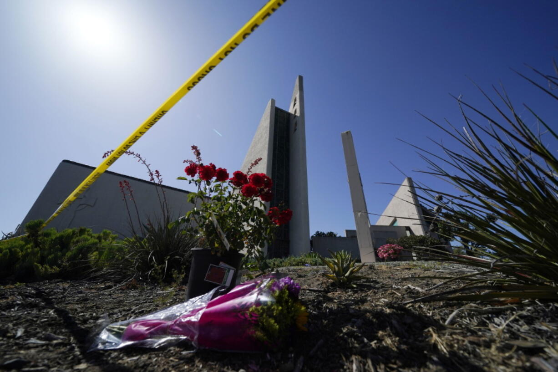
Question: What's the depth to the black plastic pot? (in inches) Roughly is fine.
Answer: 40 inches

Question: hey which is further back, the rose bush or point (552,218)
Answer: the rose bush

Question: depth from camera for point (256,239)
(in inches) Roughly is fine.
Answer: 43 inches

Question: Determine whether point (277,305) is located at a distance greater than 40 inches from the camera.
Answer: no

